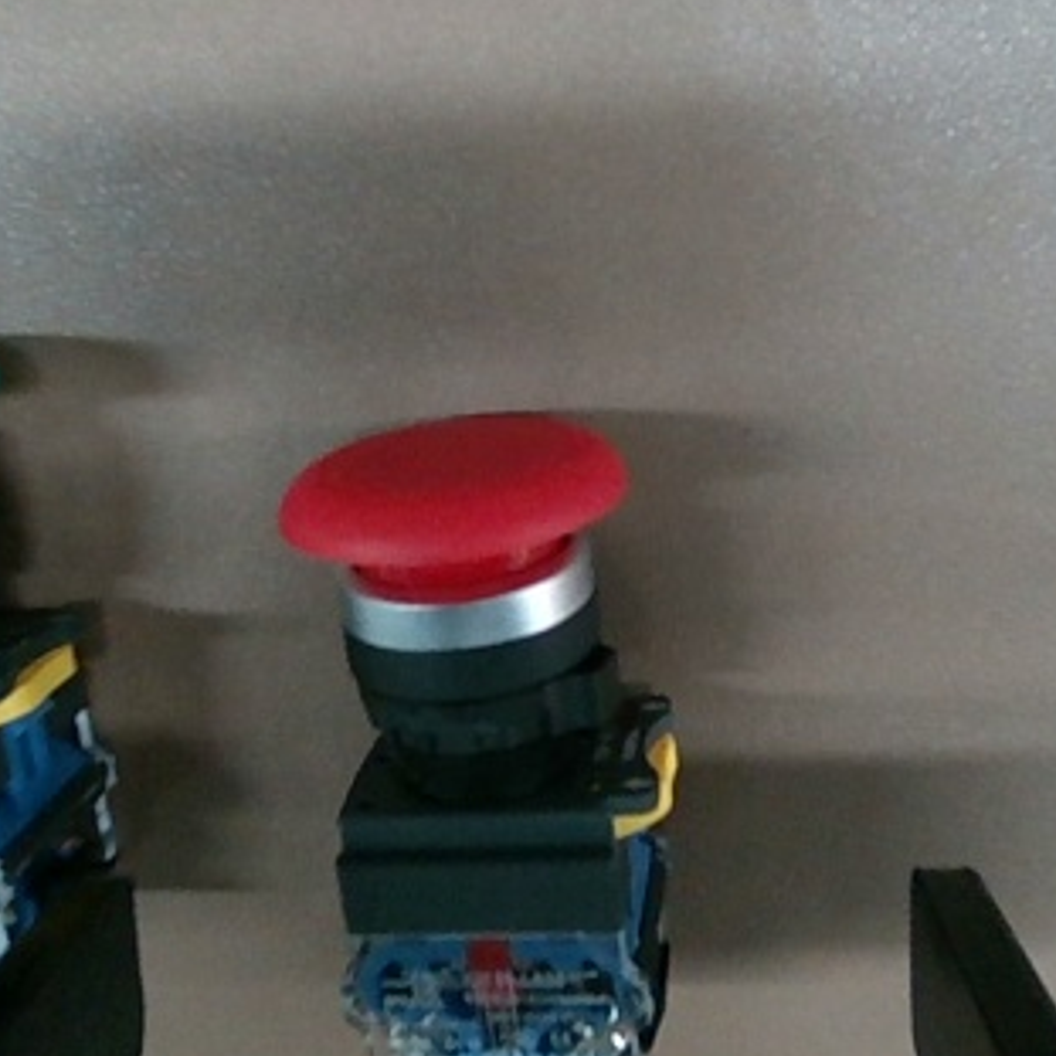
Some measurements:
The actual length of the red cap is close to 1.5 inches.
The distance from the camera to the red cap is 5.6 inches.
